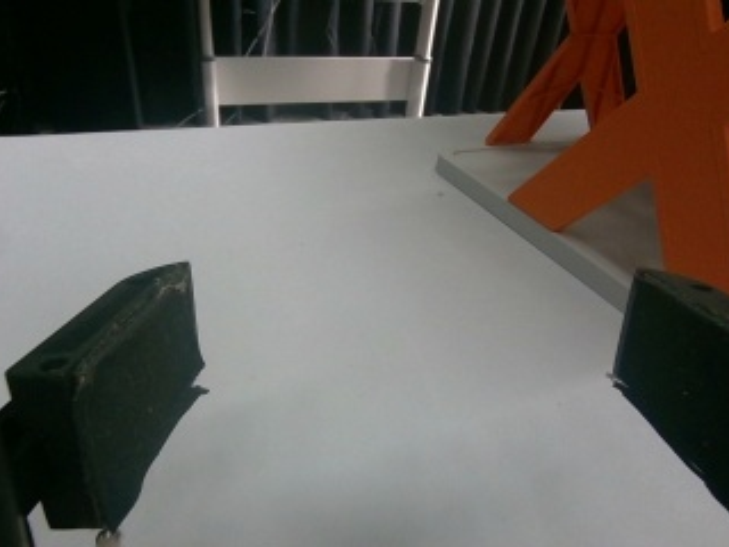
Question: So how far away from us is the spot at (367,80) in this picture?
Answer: About 167.6 centimeters

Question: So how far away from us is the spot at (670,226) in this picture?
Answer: About 19.5 centimeters

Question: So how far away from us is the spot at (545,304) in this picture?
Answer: About 22.1 centimeters

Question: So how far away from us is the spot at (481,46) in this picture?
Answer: About 214.8 centimeters

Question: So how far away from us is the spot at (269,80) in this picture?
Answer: About 153.8 centimeters

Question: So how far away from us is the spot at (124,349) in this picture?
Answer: About 7.3 centimeters

